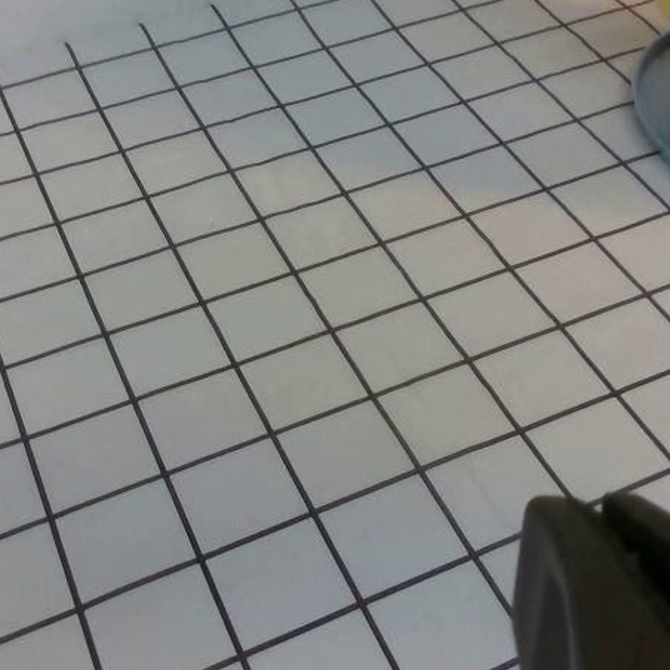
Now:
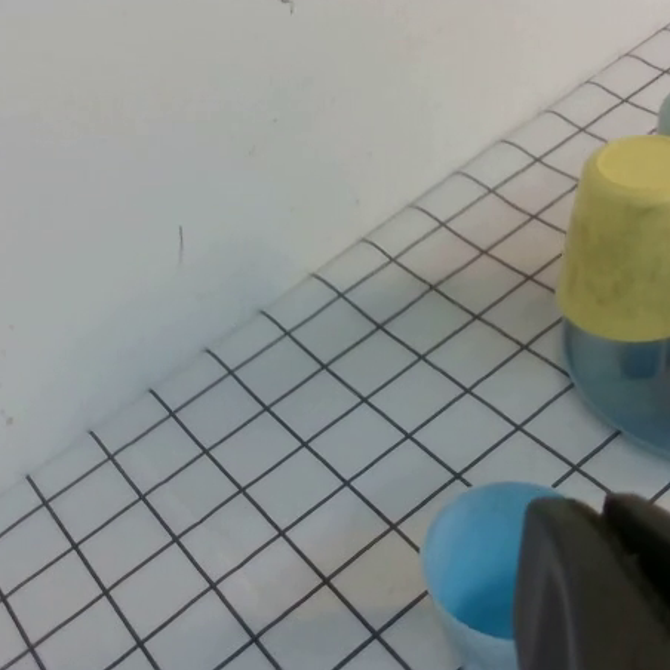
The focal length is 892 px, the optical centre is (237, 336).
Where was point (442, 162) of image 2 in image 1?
out of view
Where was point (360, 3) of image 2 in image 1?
out of view
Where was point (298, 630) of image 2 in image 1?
[330, 246]
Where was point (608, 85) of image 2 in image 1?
out of view
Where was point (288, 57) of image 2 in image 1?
out of view
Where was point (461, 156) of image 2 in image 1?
out of view
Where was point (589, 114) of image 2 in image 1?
out of view
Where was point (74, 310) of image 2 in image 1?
out of view
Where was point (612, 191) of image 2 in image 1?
out of view
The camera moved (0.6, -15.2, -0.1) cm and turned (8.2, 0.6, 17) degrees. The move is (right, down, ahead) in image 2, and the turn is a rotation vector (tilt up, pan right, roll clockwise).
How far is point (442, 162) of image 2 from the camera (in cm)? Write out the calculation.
Match in image 1: out of view, so can't triangulate
Depth by eye ≈ 69.2 cm
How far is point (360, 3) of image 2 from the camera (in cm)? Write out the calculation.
Match in image 1: out of view, so can't triangulate
Depth by eye ≈ 55.9 cm
